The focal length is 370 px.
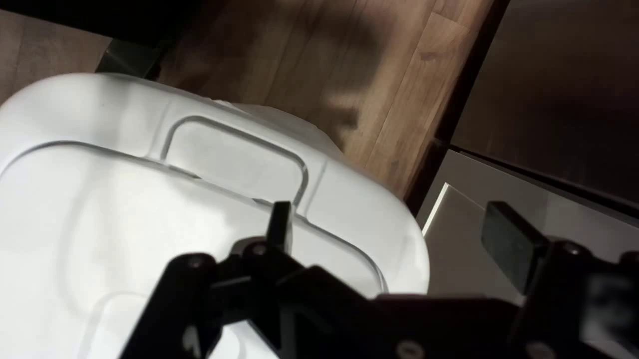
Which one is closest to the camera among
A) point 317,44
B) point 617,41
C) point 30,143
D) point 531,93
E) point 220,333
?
point 220,333

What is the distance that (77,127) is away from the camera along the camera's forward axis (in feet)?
0.670

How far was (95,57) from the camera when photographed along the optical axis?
2.374 feet

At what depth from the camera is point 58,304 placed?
0.230 meters

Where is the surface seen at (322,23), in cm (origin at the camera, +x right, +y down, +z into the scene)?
(0.2, -31.0, 71.6)

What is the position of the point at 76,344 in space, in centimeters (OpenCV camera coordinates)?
(-15.8, 10.6, 23.7)

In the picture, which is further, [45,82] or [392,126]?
[392,126]

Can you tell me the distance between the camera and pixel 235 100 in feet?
2.437

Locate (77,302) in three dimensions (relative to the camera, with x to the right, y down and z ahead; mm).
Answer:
(-154, 77, 230)

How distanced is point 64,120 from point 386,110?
62.6cm

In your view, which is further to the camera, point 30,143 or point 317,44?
point 317,44

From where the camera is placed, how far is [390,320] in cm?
7.7

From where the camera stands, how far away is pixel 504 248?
144 mm

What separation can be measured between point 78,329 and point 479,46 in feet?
2.472

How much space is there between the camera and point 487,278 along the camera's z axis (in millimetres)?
396

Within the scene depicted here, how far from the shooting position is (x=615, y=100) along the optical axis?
0.336 meters

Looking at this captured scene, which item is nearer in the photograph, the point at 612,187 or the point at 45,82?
the point at 45,82

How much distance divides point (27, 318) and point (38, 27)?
717 millimetres

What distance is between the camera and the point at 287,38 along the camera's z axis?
721 millimetres

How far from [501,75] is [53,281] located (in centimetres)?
58.5

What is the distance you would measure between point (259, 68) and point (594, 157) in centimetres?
58.1

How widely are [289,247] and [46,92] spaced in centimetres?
16.8

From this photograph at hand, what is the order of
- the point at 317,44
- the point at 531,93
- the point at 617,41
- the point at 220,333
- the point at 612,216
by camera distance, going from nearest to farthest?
1. the point at 220,333
2. the point at 612,216
3. the point at 617,41
4. the point at 531,93
5. the point at 317,44
